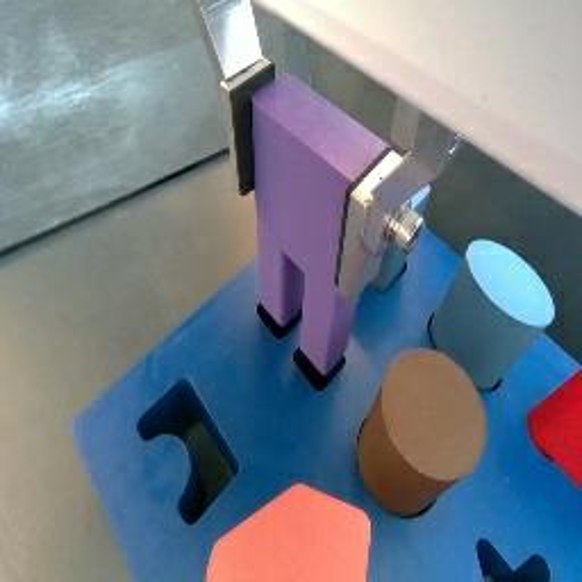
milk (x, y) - Not in frame.
blue board (x, y) - (251,455)
